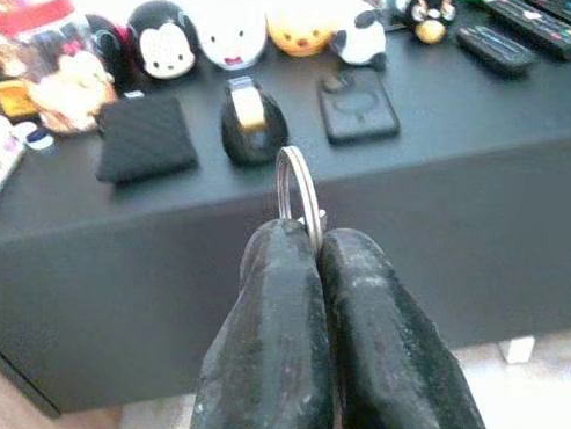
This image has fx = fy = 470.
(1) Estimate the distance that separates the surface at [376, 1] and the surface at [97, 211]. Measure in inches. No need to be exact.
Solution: 21 in.
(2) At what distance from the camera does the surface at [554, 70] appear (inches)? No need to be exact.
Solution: 22 in.
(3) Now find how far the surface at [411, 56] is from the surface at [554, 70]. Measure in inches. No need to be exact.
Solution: 7 in.
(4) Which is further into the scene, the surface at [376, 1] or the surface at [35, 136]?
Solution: The surface at [376, 1].
